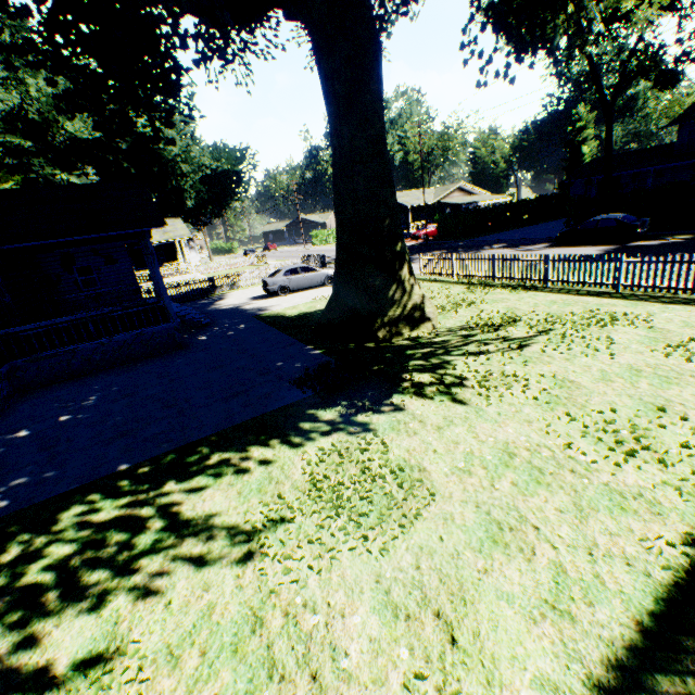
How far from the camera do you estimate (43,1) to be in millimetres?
7664

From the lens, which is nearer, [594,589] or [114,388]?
[594,589]

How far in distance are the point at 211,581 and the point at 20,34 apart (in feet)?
239

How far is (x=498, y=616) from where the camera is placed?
3268 millimetres

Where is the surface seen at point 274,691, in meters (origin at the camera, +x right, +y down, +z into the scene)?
(-0.63, 2.95, 2.98)

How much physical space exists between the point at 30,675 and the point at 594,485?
6532 millimetres

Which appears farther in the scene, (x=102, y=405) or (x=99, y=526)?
(x=102, y=405)

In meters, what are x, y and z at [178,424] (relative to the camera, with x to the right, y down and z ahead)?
(-3.76, 1.71, 7.75)

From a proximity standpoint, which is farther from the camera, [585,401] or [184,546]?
[585,401]

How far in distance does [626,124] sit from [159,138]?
102 meters

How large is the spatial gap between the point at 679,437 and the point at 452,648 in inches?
183

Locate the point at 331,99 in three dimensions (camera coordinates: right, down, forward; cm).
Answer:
(-43, -675, 945)

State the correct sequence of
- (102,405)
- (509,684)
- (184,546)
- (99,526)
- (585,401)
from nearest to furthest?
(509,684), (184,546), (99,526), (585,401), (102,405)

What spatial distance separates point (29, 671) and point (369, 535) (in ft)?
11.8

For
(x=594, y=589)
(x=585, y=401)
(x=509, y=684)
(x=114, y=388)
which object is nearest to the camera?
(x=509, y=684)

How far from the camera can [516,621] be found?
126 inches

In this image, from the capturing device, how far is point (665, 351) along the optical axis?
7.57 meters

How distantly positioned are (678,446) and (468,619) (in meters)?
4.10

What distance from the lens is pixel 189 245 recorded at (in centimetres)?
5084

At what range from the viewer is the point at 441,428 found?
6.18 metres

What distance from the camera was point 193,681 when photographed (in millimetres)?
3133

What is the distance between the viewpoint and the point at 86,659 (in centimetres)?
344

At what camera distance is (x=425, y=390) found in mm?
7453
